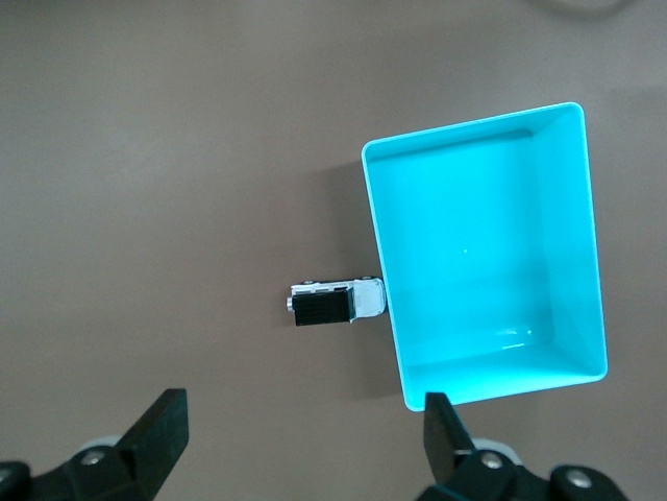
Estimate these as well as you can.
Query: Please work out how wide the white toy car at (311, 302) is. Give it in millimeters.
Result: 51
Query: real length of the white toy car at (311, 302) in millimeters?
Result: 132
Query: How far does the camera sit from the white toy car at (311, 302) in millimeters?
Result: 516
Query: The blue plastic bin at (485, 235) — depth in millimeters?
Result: 550
